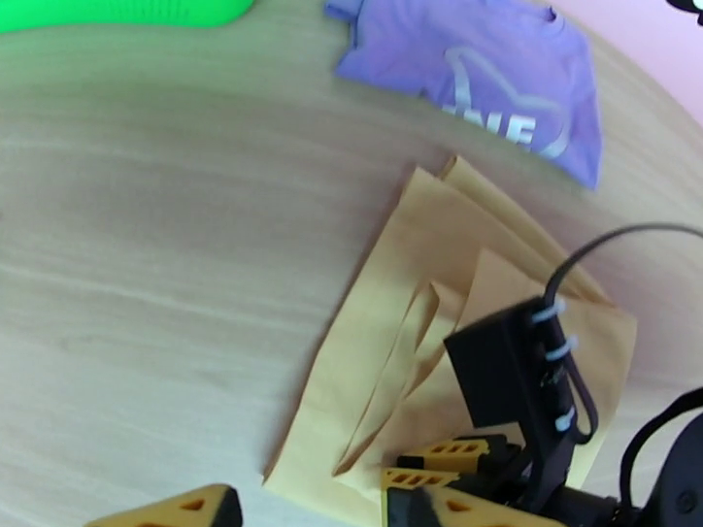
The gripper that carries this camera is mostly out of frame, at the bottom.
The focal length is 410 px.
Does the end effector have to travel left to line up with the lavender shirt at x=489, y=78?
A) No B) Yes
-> A
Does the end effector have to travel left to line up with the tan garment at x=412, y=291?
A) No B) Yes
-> A
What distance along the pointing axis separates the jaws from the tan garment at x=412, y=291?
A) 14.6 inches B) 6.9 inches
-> B
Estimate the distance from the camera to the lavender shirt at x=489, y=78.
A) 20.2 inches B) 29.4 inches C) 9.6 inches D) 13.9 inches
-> C
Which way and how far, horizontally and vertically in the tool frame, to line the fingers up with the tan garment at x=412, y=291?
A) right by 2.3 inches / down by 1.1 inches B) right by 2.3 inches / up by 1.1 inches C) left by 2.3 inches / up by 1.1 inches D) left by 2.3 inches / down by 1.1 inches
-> A
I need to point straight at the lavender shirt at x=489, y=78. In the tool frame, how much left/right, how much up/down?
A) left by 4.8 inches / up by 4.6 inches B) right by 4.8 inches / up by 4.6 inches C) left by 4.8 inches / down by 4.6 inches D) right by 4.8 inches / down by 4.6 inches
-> B
